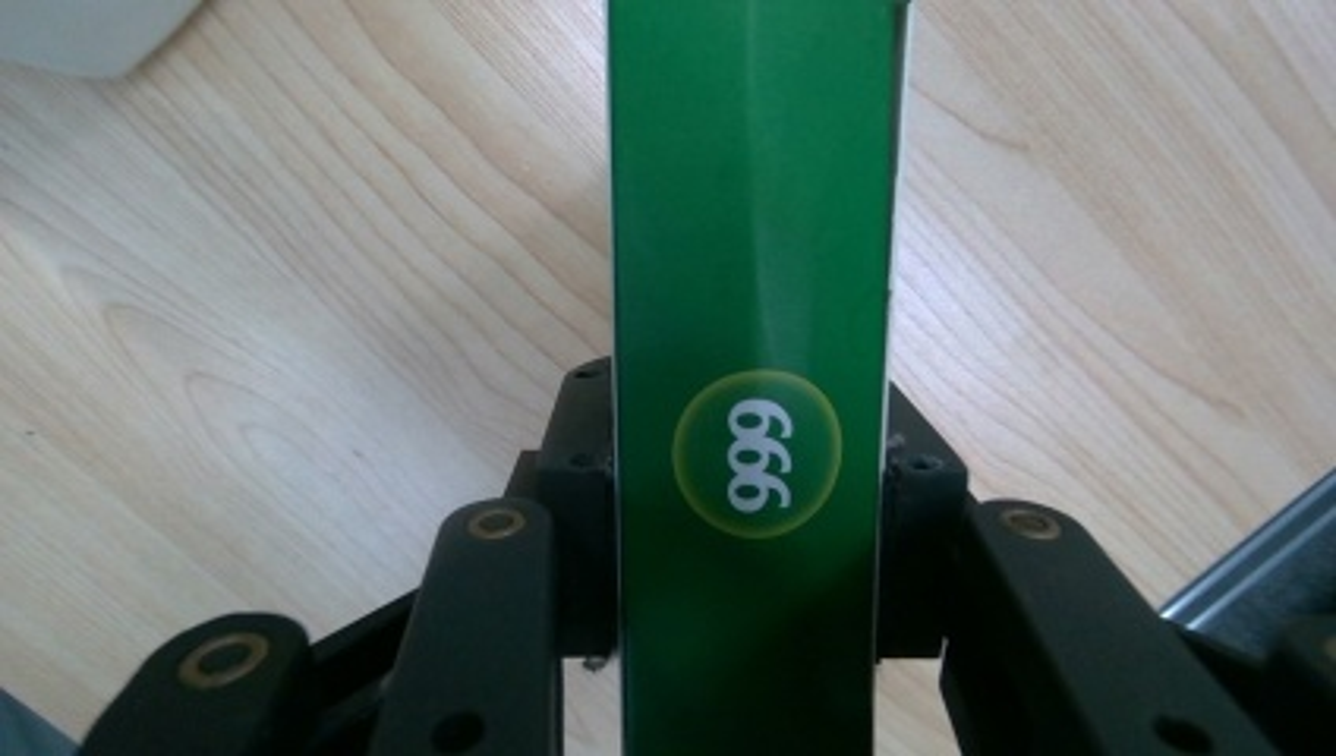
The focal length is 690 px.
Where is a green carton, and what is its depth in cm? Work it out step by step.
Pixel: (754, 83)
Endpoints: (616, 378), (883, 378)
Apparent size = 883 - 616 = 267 px
True size: about 2.8 cm
Distance from the camera = focal length * true size / apparent size = 690 * 2.8 / 267 = 7.2 cm
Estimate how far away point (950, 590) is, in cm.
7.9
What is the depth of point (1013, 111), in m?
0.196
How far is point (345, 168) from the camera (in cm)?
19.5
